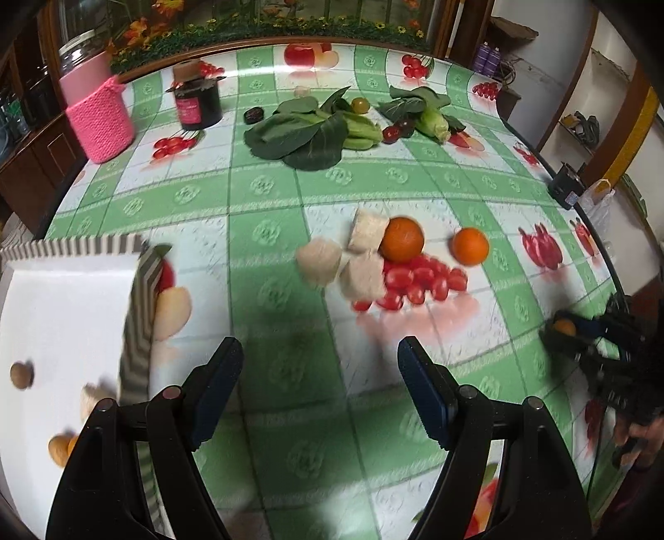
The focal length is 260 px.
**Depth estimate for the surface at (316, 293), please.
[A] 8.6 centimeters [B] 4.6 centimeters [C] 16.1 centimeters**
C

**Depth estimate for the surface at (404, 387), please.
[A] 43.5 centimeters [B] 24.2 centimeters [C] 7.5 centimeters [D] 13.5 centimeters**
D

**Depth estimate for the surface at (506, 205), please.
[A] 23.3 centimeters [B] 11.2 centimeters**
A

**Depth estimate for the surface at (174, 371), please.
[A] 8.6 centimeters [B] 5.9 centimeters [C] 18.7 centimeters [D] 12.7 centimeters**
D

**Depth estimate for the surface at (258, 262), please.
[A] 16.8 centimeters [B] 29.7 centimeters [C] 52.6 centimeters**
A

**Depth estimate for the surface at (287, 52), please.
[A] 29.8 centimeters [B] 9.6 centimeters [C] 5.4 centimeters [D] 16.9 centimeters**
A

